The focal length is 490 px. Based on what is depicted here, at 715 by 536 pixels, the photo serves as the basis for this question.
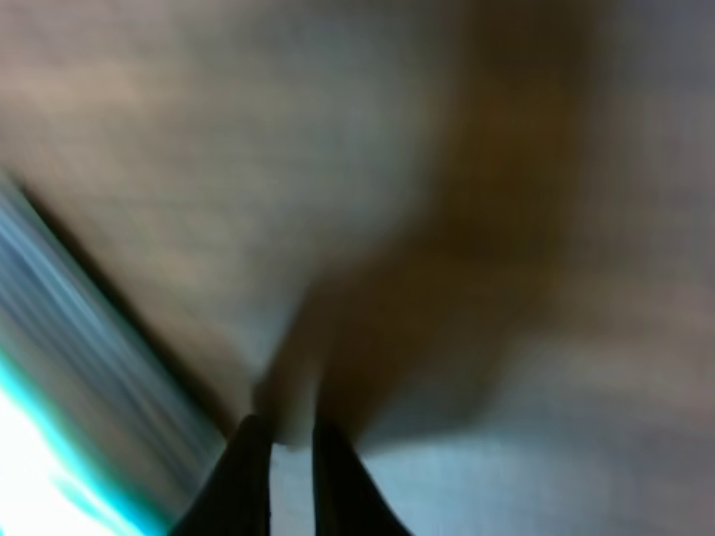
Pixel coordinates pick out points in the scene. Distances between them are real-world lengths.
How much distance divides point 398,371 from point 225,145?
48 millimetres

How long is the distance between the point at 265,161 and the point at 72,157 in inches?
1.41

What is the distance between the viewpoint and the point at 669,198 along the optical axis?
67mm

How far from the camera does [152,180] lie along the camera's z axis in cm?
7.8

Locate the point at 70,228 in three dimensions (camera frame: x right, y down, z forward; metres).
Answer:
(-0.054, -0.007, 0.086)

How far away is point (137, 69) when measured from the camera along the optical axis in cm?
7.0

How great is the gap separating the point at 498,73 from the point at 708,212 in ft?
0.11

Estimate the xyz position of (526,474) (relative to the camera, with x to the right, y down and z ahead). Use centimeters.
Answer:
(3.1, 3.8, 9.2)

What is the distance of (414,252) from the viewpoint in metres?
0.08

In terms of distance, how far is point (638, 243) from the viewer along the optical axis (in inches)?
2.78

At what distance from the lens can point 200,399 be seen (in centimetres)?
9.8

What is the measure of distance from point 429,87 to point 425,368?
46 millimetres

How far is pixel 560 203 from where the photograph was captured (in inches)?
2.75

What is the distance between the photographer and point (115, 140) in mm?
76

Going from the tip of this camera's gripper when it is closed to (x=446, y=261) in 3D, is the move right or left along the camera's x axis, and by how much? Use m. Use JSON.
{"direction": "right", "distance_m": 0.024}

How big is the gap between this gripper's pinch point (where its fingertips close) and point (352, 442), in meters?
0.009

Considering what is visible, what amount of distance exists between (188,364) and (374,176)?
54 millimetres

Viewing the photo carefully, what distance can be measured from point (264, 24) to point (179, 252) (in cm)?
4.1

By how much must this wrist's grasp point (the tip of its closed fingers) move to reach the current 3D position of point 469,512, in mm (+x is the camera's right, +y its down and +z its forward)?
(33, 14, 4)

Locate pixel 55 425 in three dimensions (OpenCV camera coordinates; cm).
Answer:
(-5.4, 2.8, 8.1)

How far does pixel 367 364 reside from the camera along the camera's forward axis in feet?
0.29
